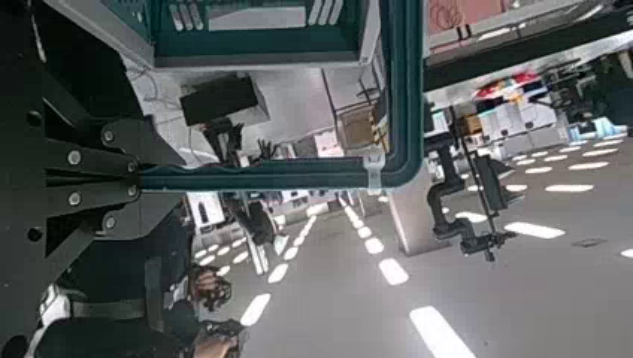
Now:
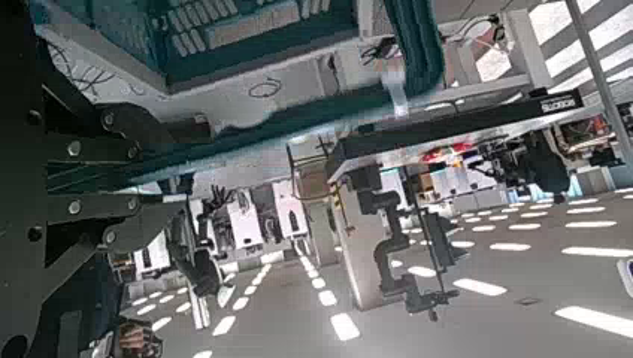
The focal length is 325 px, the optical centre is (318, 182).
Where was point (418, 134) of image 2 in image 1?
[475, 67]
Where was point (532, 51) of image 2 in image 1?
out of view
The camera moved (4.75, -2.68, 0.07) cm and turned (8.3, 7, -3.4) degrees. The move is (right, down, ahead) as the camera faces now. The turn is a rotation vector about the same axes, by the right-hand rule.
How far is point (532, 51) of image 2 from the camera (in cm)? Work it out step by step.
Match in image 1: out of view, so can't triangulate
Estimated depth: about 158.5 cm
